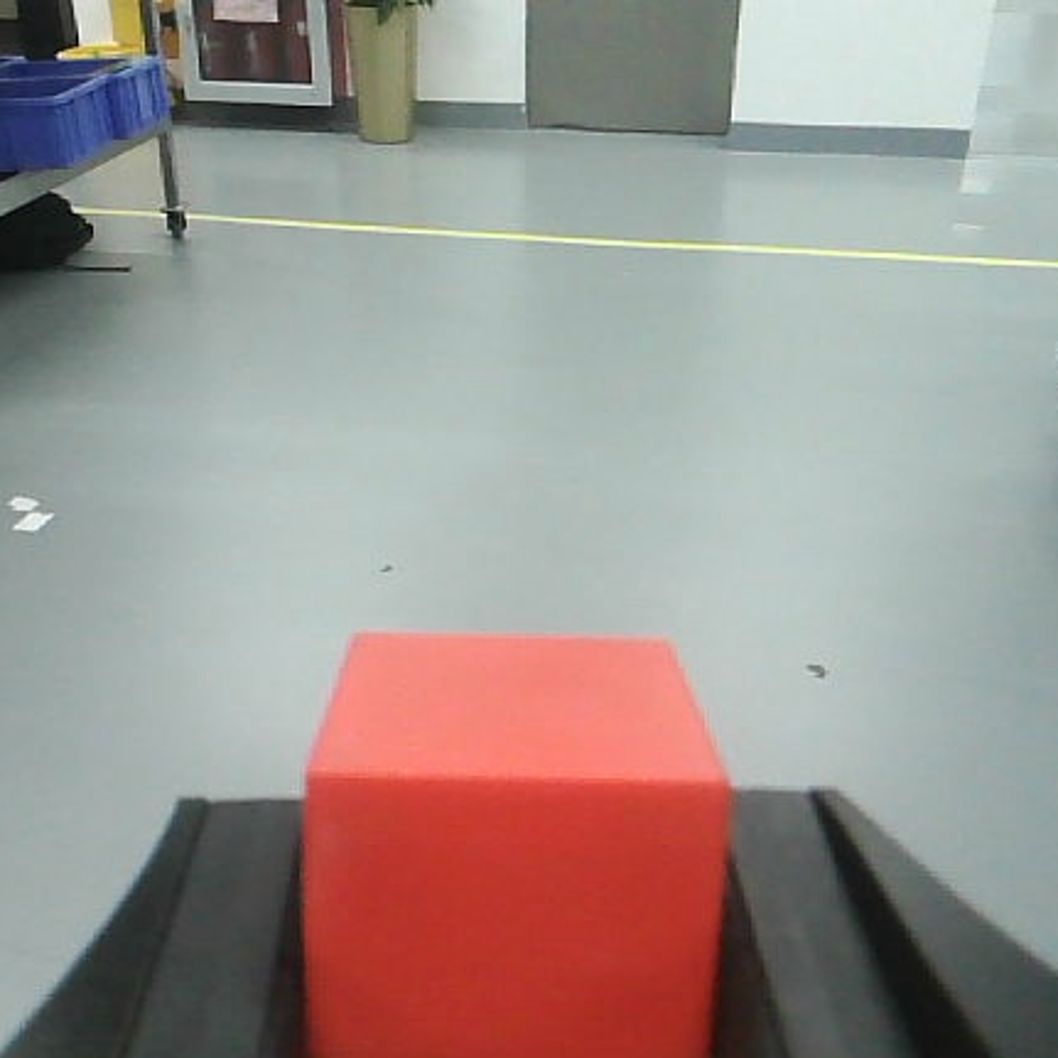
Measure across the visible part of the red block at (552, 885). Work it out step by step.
True span ≈ 3.4 cm
Edges: (304, 880), (724, 889)
Apparent span = √((724 - 304)² + (889 - 880)²) = 420 px
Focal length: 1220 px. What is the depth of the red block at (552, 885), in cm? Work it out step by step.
Depth = focal length · true span / apparent span = 1220 · 3.4 / 420 = 9.9 cm
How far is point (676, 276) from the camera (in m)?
3.439
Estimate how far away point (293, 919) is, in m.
0.098
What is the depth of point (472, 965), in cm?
9.9
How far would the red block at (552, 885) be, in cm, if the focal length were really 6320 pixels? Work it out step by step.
Depth = focal length · true span / apparent span = 6320 · 3.4 / 420 = 51.2 cm
